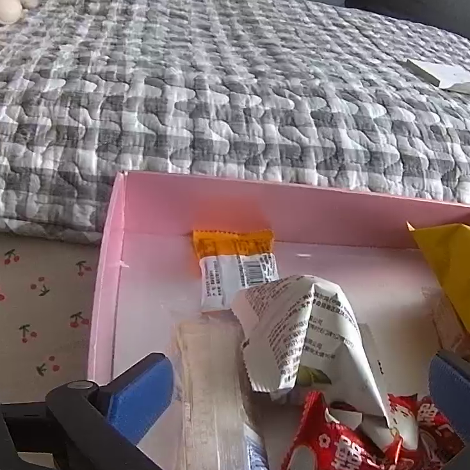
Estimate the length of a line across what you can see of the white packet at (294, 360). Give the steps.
Physical span ≈ 4.9 cm
Edge pixels: (248, 374), (362, 341)
Apparent span = √((362 - 248)² + (374 - 341)²) = 119 px
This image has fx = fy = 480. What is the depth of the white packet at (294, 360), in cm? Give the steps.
Distance from the camera = focal length · physical span / apparent span = 480 · 4.9 / 119 = 19.8 cm
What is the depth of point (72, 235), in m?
0.27
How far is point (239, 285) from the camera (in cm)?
24.7
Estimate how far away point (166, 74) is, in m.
0.34
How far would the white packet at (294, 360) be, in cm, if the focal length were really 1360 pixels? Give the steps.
Distance from the camera = focal length · physical span / apparent span = 1360 · 4.9 / 119 = 56.0 cm
